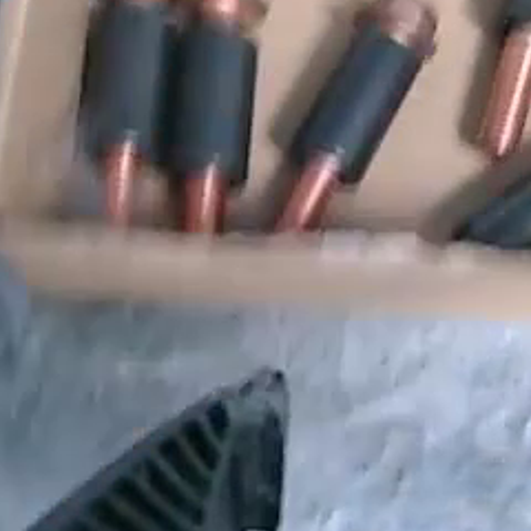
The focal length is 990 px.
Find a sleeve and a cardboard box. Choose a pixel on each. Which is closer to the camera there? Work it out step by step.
Sleeve: pixel (361, 102), depth ≈ 21.3 cm
Cardboard box: pixel (412, 268), depth ≈ 17.8 cm
Compare the depths: 17.8 < 21.3
Closer: cardboard box
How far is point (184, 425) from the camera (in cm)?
11.0
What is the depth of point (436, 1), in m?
0.243
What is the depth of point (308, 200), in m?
0.211
